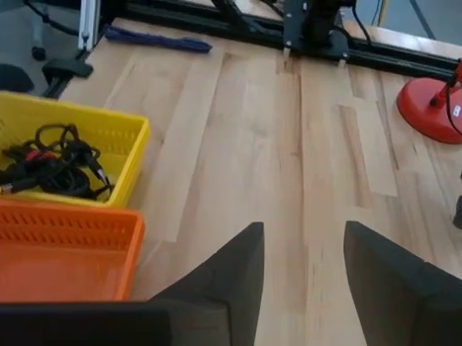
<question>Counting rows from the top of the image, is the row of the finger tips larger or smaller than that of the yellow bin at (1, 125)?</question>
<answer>The row number is larger for the finger tips.</answer>
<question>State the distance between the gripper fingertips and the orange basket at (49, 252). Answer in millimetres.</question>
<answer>My estimate: 295 mm.</answer>
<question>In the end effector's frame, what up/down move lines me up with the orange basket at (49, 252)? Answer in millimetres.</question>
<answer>It's 112 mm down in the gripper's frame.</answer>
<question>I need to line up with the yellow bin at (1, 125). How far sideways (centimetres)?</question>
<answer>That's 28.0 cm left.</answer>
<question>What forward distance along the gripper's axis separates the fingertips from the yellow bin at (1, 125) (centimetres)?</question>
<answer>Approximately 21.3 cm.</answer>
